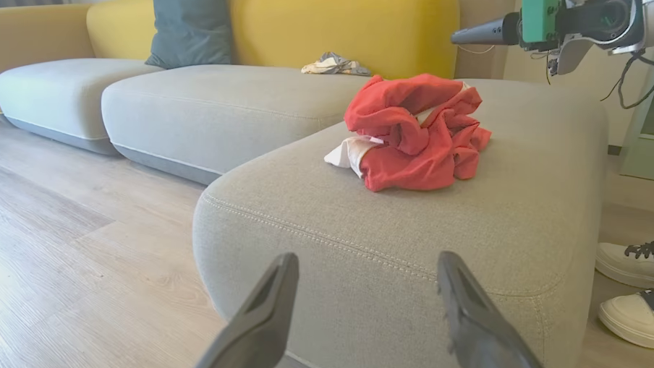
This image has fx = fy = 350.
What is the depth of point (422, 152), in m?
0.440
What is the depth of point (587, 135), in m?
0.693
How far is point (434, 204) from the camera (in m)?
0.429
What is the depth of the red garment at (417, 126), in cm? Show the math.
True size ~ 14.0 cm
Edges: (415, 76), (420, 190)
Size in pixels = sqrt((420 - 415)**2 + (190 - 76)**2) = 114 px
Distance = focal length * true size / size in pixels = 350 * 14.0 / 114 = 43.0 cm
